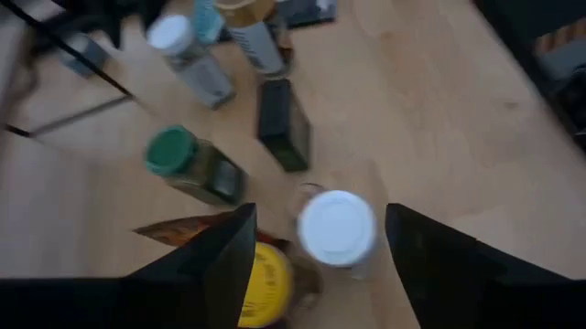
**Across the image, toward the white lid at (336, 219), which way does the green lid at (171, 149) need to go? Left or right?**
right

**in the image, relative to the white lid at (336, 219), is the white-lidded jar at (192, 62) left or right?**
left

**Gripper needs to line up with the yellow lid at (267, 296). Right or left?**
left

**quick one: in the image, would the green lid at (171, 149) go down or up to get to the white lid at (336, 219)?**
down

